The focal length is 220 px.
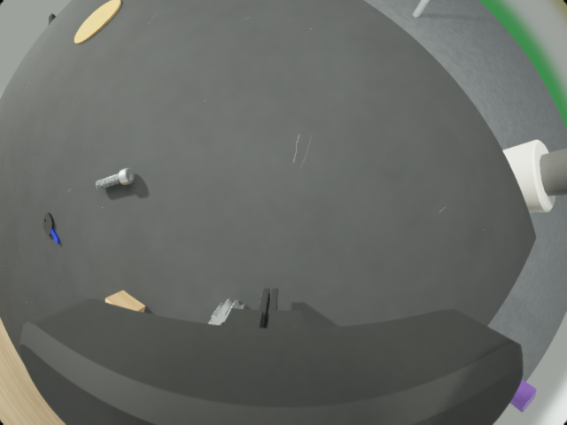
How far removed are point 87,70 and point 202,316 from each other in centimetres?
30.3

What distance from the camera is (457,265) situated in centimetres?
13.9

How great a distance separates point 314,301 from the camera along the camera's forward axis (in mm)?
139

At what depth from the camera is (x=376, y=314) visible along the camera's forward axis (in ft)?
0.455

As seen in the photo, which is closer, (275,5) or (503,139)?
(275,5)

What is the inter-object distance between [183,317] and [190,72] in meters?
0.194

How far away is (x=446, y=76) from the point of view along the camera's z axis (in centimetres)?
14.2

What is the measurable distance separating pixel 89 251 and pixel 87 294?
45 millimetres

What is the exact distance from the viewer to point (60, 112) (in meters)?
0.144

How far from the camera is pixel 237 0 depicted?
5.71 inches

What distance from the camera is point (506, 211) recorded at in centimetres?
14.0

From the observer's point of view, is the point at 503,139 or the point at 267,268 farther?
the point at 503,139

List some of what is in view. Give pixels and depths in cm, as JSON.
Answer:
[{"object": "key", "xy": [50, 227], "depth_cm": 13.7}, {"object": "bolt", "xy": [120, 178], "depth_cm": 12.9}]

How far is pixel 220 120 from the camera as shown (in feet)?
0.465

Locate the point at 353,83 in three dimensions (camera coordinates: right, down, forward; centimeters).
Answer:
(5.3, -9.9, 14.2)

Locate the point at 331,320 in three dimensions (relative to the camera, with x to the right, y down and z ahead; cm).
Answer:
(3.4, 7.6, 13.9)

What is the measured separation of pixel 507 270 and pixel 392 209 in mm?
173
